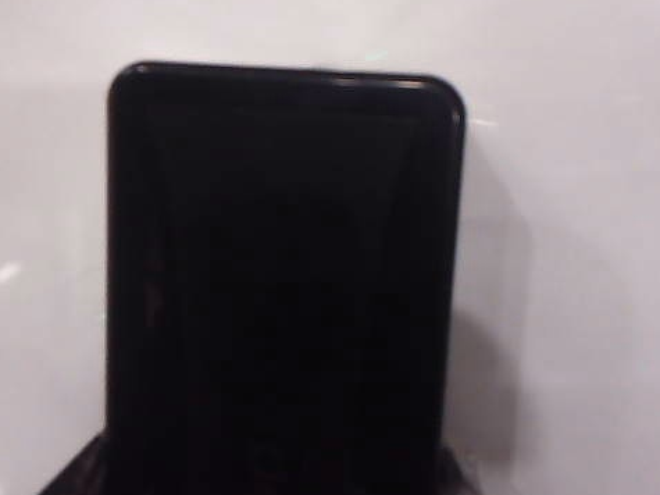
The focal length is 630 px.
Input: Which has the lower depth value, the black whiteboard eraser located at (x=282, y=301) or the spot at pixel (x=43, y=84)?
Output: I'd say the black whiteboard eraser located at (x=282, y=301).
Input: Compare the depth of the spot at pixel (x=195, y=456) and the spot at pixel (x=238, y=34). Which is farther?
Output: Looks like the spot at pixel (x=238, y=34).
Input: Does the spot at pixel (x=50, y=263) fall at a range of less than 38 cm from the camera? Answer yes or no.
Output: Yes
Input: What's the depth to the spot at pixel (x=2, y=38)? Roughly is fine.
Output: The camera is 15 cm from the spot at pixel (x=2, y=38).
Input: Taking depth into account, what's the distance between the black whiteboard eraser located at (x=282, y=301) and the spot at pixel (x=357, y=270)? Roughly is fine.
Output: I'd say 1 cm.
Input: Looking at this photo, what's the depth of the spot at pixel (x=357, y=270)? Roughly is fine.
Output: The camera is 9 cm from the spot at pixel (x=357, y=270).
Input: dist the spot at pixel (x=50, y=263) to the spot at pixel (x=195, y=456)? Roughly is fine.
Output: About 8 cm, straight-line.
